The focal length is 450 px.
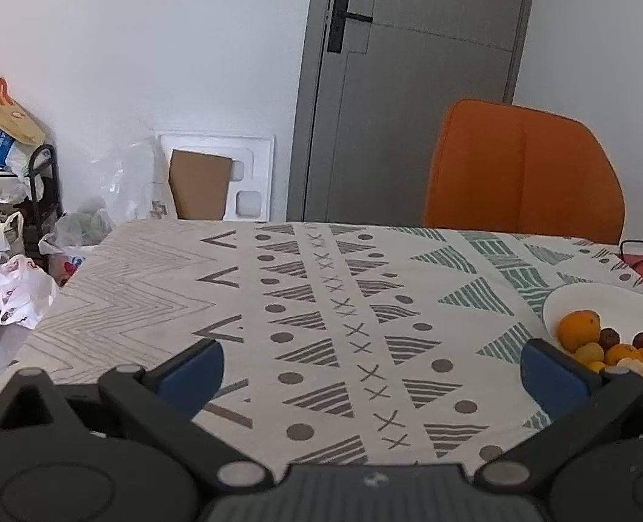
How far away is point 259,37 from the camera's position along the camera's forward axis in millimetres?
1499

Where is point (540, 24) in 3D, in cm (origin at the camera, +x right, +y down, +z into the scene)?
(83.6, -92.7, 143.6)

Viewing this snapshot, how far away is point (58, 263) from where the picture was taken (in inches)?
58.72

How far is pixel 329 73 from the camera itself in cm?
158.4

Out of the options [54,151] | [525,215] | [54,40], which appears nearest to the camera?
[525,215]

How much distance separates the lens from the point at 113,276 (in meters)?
0.425

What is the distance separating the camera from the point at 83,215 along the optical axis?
155.8 cm

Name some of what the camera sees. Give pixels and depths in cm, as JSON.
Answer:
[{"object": "large orange", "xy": [579, 328], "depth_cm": 35.6}, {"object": "rack", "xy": [36, 179], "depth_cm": 147.6}]

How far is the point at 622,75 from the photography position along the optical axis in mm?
1043

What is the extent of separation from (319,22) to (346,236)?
1256mm

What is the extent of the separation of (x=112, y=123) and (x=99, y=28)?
14.94 inches

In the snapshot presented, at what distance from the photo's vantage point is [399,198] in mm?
1842

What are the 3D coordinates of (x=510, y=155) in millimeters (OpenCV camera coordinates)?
(377, -212, 832)

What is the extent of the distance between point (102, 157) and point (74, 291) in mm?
1400

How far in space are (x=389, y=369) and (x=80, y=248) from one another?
1.463 metres

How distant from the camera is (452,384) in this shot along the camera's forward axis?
0.336 m

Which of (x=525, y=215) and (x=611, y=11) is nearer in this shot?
(x=525, y=215)

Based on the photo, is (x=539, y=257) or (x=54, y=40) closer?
(x=539, y=257)
